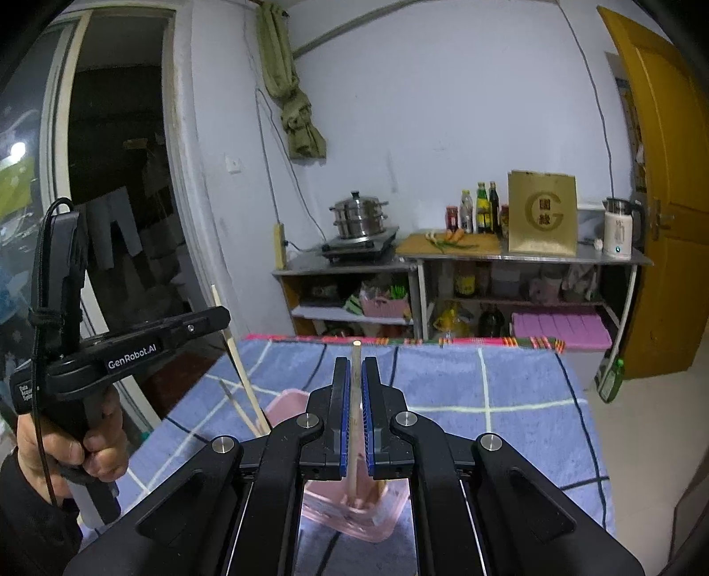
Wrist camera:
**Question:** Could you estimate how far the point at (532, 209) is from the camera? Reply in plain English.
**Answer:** It's about 811 mm away.

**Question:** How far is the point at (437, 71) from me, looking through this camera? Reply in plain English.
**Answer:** About 1031 mm from the camera.

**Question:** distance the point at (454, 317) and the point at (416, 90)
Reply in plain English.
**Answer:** The distance is about 1291 mm.

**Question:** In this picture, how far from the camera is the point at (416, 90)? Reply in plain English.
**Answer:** 1132 mm.

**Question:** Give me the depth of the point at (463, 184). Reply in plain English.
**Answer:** Approximately 1269 mm.

